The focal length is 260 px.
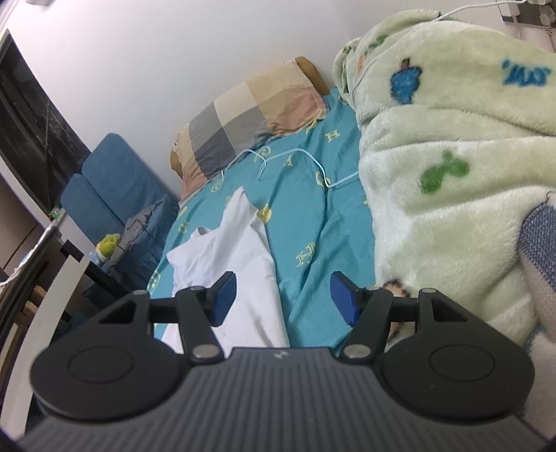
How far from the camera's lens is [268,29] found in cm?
101.6

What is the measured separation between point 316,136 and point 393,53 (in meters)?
0.48

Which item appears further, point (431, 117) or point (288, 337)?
point (288, 337)

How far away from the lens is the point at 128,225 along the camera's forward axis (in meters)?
1.23

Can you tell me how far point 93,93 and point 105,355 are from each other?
5.334ft

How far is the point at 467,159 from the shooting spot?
0.15 m

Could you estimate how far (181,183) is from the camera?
1.43m

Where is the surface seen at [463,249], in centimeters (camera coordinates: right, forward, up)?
(10.7, 12.5, -2.0)

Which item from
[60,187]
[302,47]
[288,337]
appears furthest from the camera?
[60,187]

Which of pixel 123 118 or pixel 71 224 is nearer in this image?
pixel 123 118

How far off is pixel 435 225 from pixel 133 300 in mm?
174

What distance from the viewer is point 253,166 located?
0.84 m

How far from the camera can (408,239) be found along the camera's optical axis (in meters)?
0.17

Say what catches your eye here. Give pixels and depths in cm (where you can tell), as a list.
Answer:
- checked pillow [250,115]: 98.4 cm
- thick pale green blanket [452,146]: 16.9 cm
- white cable [321,168]
- blue chair [115,188]: 130.1 cm

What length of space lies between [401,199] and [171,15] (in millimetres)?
1387

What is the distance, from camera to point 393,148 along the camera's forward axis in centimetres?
22.3

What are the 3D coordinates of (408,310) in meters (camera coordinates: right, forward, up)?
(0.048, 0.085, -0.036)

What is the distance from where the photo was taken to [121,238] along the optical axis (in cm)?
118.6
